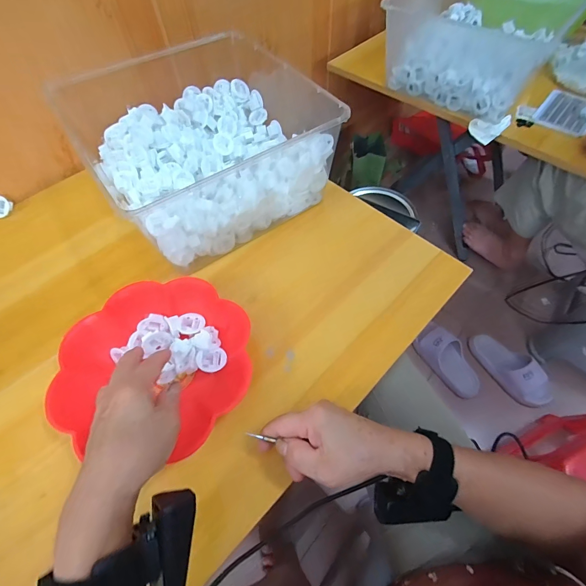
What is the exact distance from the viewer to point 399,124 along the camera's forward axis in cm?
129.0

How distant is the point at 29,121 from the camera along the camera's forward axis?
504mm

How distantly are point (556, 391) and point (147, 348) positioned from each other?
1072mm

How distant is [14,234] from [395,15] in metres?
0.728

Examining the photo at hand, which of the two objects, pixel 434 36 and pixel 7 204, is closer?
pixel 7 204

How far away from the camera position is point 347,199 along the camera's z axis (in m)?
0.524

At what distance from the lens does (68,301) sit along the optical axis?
44.8 centimetres

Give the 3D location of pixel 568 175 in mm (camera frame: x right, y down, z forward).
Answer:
(512, -218, 590)

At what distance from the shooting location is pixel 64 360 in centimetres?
35.7

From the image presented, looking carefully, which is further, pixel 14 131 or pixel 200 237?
pixel 14 131

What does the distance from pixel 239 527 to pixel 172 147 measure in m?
0.507

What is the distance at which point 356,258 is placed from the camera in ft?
1.538

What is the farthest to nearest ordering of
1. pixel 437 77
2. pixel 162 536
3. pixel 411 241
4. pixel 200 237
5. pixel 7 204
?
pixel 437 77, pixel 7 204, pixel 411 241, pixel 200 237, pixel 162 536

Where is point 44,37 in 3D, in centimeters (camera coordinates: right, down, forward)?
(-34.2, -35.3, 47.1)

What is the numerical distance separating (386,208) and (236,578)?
0.799 meters

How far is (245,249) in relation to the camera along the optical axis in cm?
47.7

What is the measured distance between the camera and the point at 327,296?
0.441m

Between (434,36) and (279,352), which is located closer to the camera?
(279,352)

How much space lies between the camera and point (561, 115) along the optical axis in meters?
0.577

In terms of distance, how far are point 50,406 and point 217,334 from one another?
171 mm

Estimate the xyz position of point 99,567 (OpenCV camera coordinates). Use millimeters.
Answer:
(-119, 169, 208)

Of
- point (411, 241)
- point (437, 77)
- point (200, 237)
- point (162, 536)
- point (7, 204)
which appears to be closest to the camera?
point (162, 536)

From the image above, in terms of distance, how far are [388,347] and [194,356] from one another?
0.741 feet
